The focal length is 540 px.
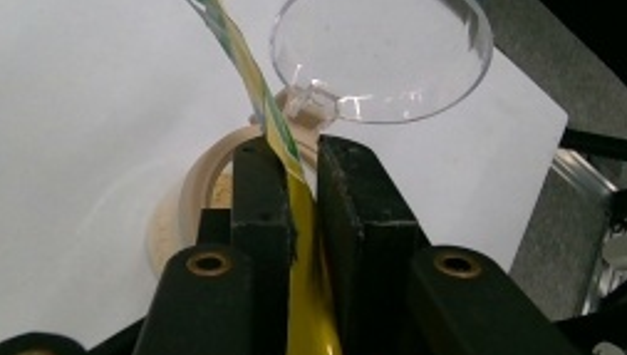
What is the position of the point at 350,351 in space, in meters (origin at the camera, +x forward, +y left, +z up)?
(0.086, -0.006, -0.027)

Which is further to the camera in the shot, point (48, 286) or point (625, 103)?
point (625, 103)

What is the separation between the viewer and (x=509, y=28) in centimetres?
150.3

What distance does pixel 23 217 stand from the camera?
10.29 inches

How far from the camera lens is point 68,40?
0.294 meters

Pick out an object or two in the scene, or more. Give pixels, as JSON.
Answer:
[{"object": "clear round plastic cup", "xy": [385, 31]}]

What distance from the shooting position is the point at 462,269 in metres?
0.078

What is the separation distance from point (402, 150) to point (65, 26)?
23.3 centimetres

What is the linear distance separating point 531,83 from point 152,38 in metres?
0.310

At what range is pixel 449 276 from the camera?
0.243ft

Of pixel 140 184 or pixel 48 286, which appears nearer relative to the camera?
pixel 48 286

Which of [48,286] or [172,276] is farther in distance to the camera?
[48,286]

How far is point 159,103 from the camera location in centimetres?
31.1

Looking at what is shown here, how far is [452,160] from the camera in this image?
40.4 centimetres

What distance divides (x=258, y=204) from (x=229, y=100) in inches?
10.07

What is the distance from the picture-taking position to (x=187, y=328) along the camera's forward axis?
0.061 m

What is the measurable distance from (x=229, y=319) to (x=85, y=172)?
0.247m

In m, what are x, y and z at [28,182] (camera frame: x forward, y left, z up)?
(0.266, 0.150, -0.003)
